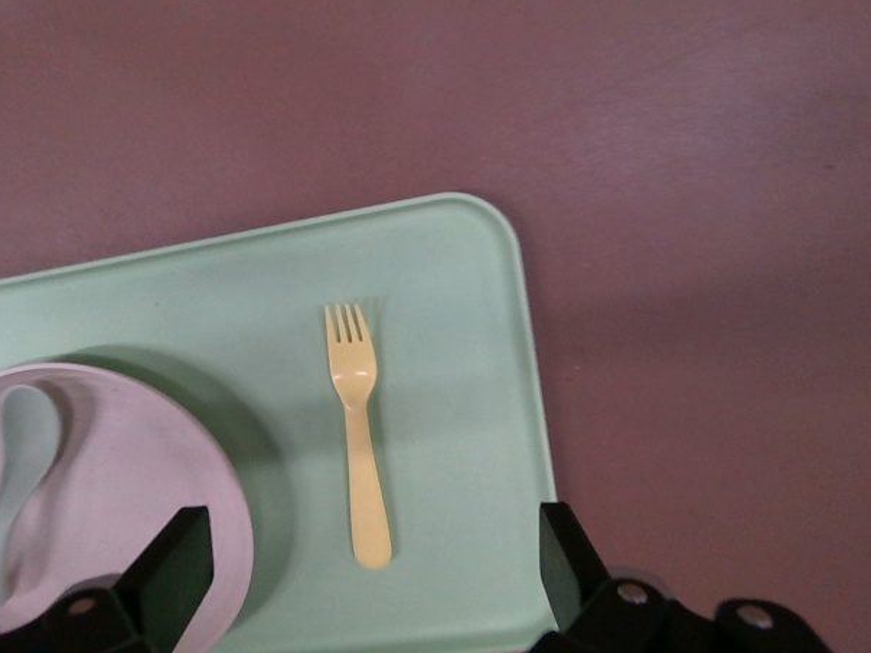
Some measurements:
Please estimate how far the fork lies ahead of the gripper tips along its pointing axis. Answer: 5.7 inches
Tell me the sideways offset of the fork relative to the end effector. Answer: left: 0.7 inches
